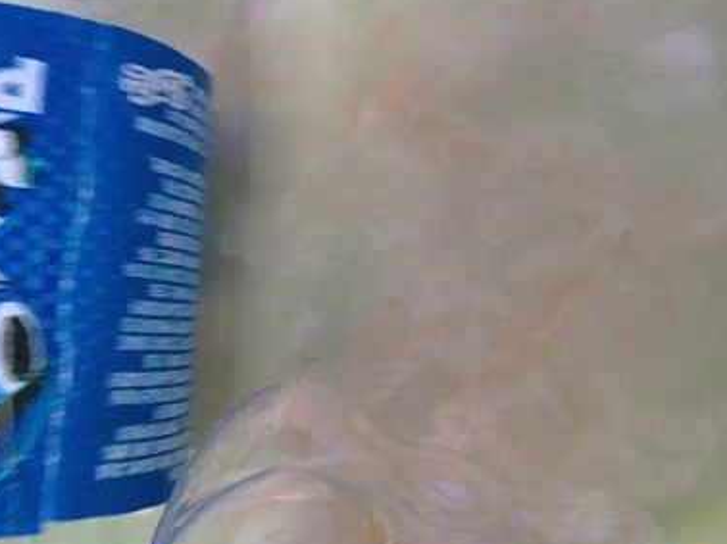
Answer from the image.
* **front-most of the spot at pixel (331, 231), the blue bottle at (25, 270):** The blue bottle at (25, 270)
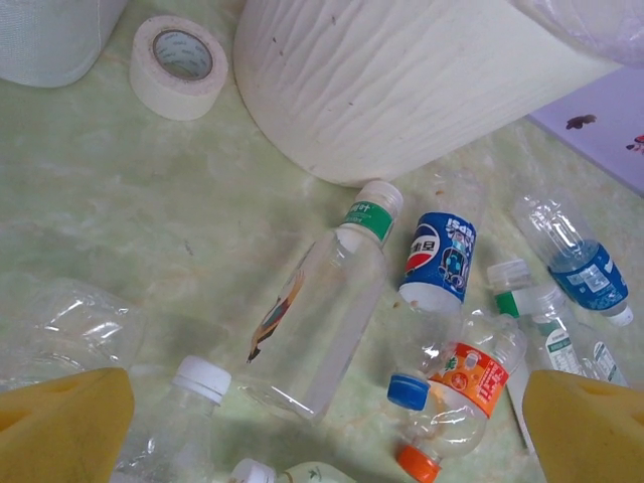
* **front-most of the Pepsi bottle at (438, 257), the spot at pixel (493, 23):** The spot at pixel (493, 23)
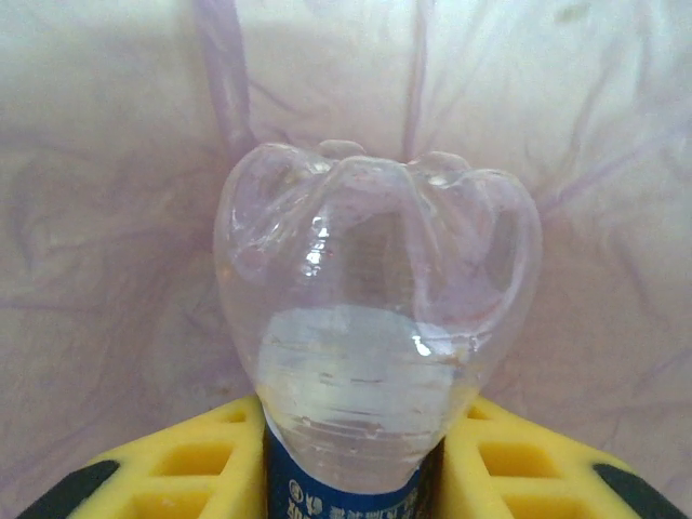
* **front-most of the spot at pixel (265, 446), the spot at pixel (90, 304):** The spot at pixel (265, 446)
